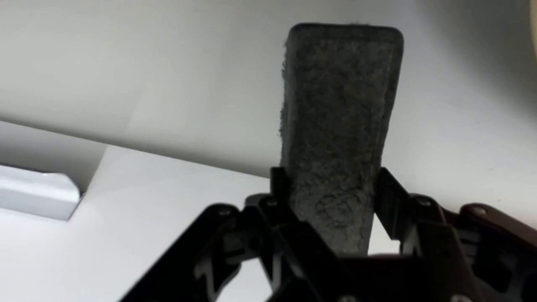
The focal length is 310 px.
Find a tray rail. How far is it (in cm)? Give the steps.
Pixel: (37, 191)
Endpoints: (35, 214), (41, 172)
Size in the image = sqrt((41 - 35)**2 + (214 - 172)**2) = 42 px
Physical size ~ 4.9 cm
Depth = focal length * physical size / size in the image = 310 * 4.9 / 42 = 36.2 cm
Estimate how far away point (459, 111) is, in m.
0.32
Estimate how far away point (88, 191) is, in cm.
36.5
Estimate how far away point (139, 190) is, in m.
0.37
